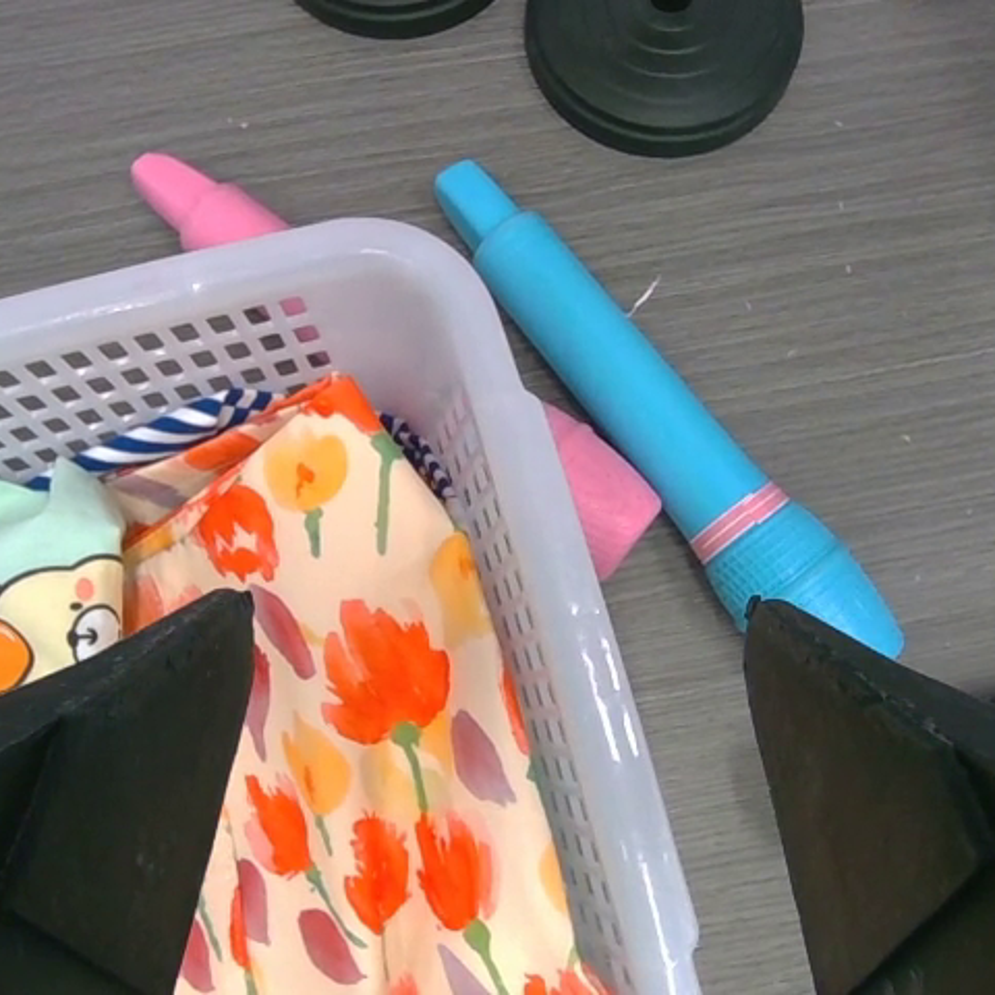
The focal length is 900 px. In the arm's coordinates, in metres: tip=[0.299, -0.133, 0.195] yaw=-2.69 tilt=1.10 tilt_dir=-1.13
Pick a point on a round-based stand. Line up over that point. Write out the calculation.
Round-based stand: pixel (662, 73)
Where the gripper would land: (497, 651)
Error right in the image ≈ 0.063 m
Error up in the image ≈ 0.223 m
Image right, in the arm's axes = (cos(yaw), sin(yaw)) = (cos(-2.69), sin(-2.69)) = (-0.900, -0.436)
Image up, in the arm's axes = (-sin(yaw), cos(yaw)) = (0.436, -0.900)
Move = error right × image right + error up × image up = 0.063 × (-0.900, -0.436) + 0.223 × (0.436, -0.900) = (0.041, -0.228) m
New position = tip + move = (0.299, -0.133) + (0.041, -0.228) = (0.340, -0.361) m
Length of the move = √(0.041² + (-0.228)²) = 0.232 m
Lined up already (within 0.02 m)? 0.232 ≥ 0.02, so no
